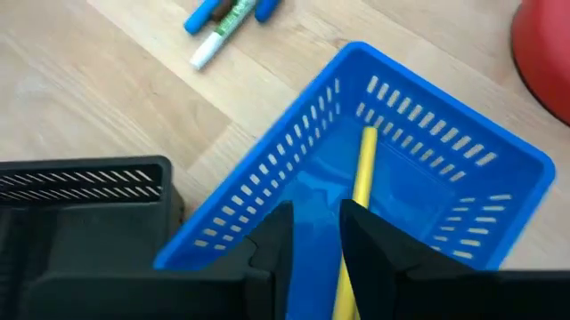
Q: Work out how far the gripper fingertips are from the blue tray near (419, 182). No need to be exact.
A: 0.10 metres in a straight line.
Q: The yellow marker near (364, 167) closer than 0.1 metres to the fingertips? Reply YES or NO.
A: YES
